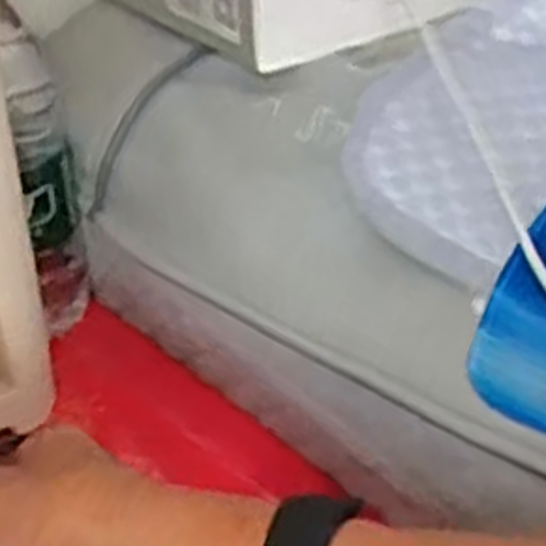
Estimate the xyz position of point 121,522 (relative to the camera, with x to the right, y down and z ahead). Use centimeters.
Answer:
(-5.3, 8.7, 42.3)

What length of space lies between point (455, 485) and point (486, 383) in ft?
0.161

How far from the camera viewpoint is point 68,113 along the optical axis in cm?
72.7

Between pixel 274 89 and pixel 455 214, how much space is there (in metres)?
0.147

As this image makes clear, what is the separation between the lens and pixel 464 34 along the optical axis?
26.57 inches

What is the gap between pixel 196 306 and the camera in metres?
0.661

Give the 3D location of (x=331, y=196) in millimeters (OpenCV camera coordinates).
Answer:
(29, -38, 623)

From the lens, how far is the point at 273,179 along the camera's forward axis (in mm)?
649

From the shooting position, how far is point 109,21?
776 mm

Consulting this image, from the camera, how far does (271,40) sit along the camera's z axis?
2.216 ft

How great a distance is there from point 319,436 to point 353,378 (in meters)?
0.059

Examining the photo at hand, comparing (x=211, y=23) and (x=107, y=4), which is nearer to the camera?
(x=211, y=23)

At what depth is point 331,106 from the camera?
0.666 m

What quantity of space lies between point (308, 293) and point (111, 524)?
21.3 centimetres

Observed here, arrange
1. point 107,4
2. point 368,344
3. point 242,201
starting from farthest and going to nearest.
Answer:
point 107,4, point 242,201, point 368,344

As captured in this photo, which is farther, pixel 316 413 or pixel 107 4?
pixel 107 4

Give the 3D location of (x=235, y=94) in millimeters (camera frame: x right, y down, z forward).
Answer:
(-21, -99, 695)

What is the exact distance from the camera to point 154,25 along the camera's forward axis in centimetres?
76.3

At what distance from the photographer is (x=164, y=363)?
74.3 cm

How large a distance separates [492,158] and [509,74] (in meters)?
0.064

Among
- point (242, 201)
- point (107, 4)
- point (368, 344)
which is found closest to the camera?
point (368, 344)

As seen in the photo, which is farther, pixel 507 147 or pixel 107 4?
pixel 107 4

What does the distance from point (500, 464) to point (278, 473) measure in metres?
0.157
